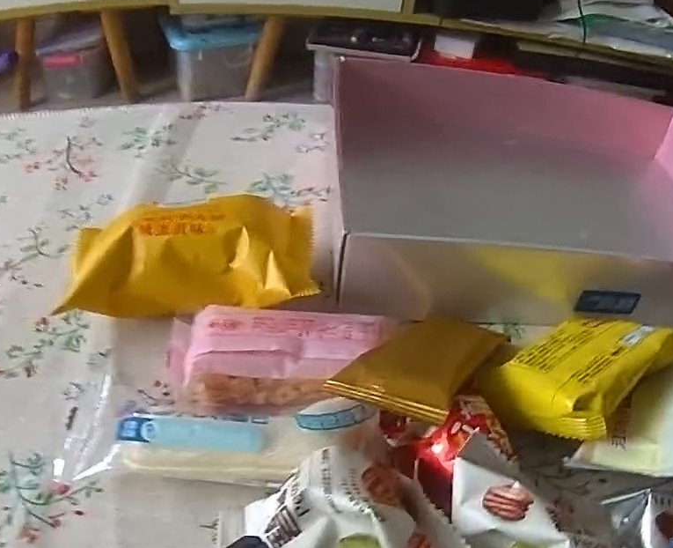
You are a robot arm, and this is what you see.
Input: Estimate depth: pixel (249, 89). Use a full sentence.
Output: Measured from the camera, pixel (249, 89) is 1.151 m away.
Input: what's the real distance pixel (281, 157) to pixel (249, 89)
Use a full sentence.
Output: Taking depth into account, pixel (281, 157) and pixel (249, 89) are 0.800 m apart.
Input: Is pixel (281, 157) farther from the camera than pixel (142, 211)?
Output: yes
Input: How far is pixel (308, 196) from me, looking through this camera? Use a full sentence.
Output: Pixel (308, 196) has a depth from the camera of 0.373 m.
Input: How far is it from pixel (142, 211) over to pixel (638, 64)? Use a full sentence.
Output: The real-world distance between pixel (142, 211) and pixel (638, 64) is approximately 1.064 m.
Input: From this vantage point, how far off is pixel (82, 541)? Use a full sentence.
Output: In this image, the depth of pixel (82, 541) is roughly 0.210 m.
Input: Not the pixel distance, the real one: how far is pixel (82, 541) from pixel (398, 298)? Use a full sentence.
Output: From pixel (82, 541) to pixel (398, 298) it is 0.163 m.
